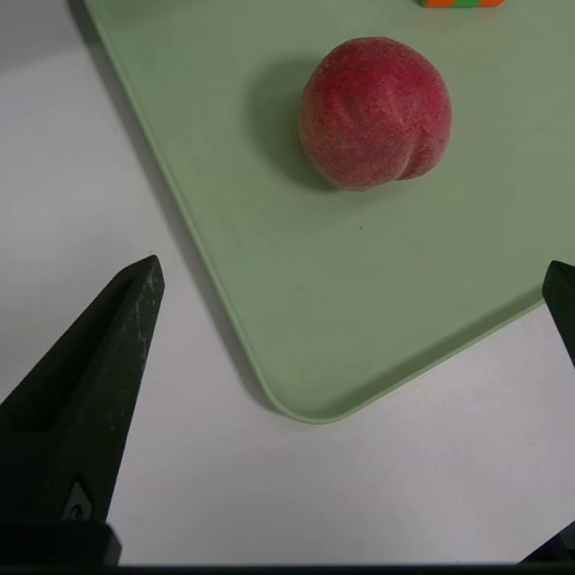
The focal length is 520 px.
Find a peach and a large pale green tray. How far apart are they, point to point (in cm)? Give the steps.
Peach: pixel (374, 116), depth ≈ 22.0 cm
Large pale green tray: pixel (366, 280), depth ≈ 28.7 cm
Difference in the image plane ≈ 6.9 cm
Depth difference = 28.7 − 22.0 = 6.7 cm
Straight-line distance = √(difference in the image plane² + depth difference²) = √(6.9² + 6.7²) = 9.6 cm
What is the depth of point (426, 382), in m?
0.298
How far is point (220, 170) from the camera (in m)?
0.266
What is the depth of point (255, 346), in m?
0.268
